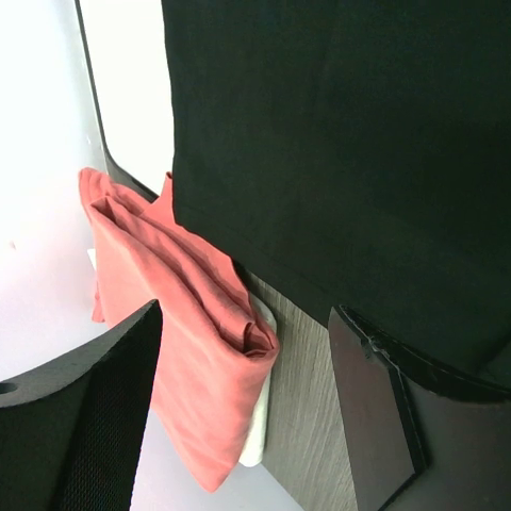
What left-right shift would put the TCP in line with the black cloth at (390,159)?
Right: 5.9 cm.

Quick one: depth of the black cloth at (390,159)?
17.6 cm.

